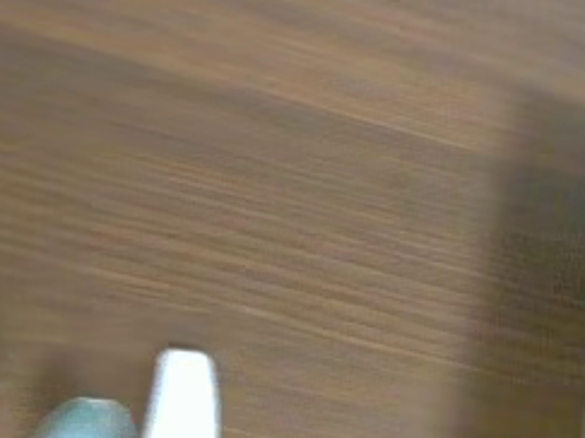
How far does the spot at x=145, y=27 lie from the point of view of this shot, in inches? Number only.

14.0

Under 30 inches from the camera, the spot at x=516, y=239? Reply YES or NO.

YES.

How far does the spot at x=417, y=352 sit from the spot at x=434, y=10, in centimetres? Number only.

17.4

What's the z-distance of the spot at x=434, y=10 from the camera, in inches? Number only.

15.8

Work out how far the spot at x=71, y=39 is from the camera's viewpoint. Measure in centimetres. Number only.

34.3

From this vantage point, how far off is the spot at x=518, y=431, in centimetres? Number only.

33.5

